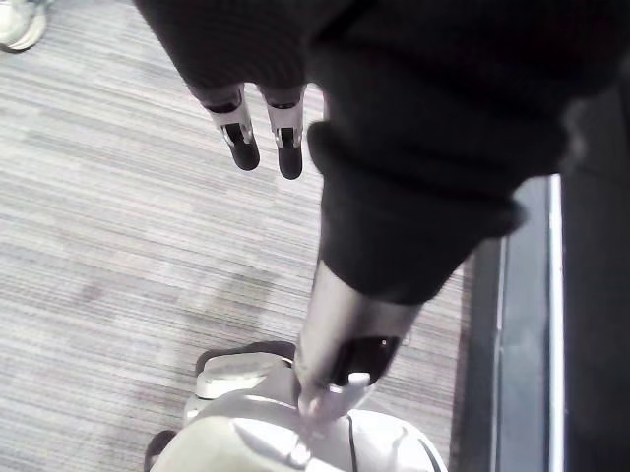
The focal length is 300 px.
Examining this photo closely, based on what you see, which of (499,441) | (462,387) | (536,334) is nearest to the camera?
(499,441)

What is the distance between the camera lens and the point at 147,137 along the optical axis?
24.24 inches

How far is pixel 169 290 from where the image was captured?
543 mm

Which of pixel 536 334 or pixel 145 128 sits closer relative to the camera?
pixel 536 334

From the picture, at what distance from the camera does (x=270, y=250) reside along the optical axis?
1.925ft

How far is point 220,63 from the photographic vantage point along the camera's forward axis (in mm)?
94

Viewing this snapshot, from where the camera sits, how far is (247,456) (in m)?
0.15

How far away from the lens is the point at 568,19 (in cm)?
3.8

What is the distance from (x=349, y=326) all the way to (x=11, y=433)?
2.263 feet

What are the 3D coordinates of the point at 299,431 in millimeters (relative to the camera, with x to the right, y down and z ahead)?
(-13, 103, 164)

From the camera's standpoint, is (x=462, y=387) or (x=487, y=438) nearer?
(x=487, y=438)

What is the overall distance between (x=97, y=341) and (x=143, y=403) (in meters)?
0.13

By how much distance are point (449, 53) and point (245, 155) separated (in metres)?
0.18

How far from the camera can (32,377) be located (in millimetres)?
480

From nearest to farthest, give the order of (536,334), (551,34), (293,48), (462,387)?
1. (551,34)
2. (293,48)
3. (536,334)
4. (462,387)

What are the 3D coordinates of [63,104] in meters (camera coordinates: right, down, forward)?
(-0.534, -0.287, 0.606)

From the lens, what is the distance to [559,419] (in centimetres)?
43.4

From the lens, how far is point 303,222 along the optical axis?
61.1 cm

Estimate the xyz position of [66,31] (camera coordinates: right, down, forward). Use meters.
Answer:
(-0.570, -0.471, 0.647)

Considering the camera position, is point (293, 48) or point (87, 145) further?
point (87, 145)

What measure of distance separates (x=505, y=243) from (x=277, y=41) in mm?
553

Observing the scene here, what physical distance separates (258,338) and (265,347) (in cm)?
2.0

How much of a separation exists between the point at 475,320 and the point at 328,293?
0.58 m
